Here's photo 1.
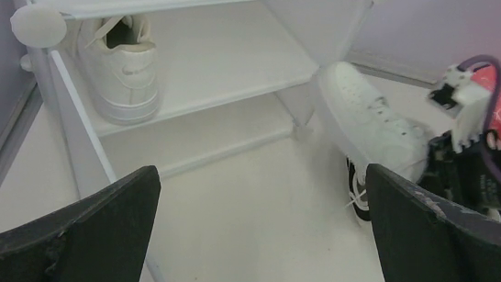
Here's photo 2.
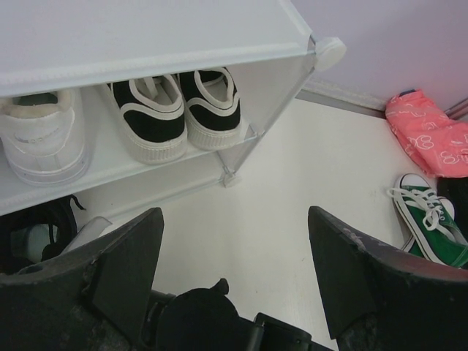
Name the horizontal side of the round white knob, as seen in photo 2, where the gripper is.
Left
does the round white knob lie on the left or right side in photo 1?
Left
